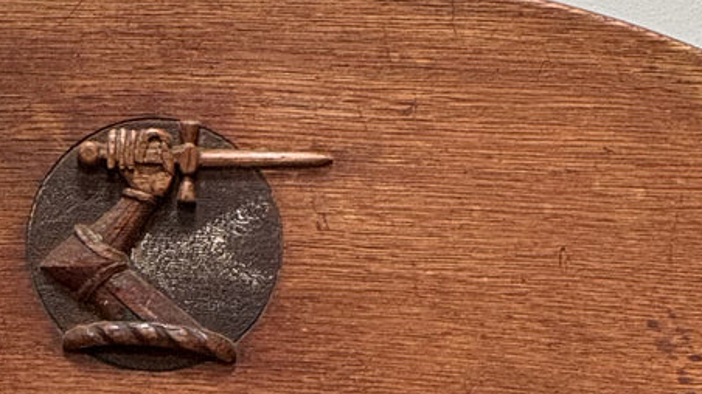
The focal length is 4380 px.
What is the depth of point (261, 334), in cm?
183.4
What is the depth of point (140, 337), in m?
1.819
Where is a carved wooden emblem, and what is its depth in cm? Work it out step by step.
Position in the image: (159, 242)
Edge pixels: (47, 307), (323, 154)
Apparent span = √((323 − 47)² + (307 − 154)²) = 316 px
Physical span ≈ 13.1 cm
Distance = focal length × physical span / apparent span = 4380 × 13.1 / 316 = 181.6 cm
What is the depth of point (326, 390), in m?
1.833
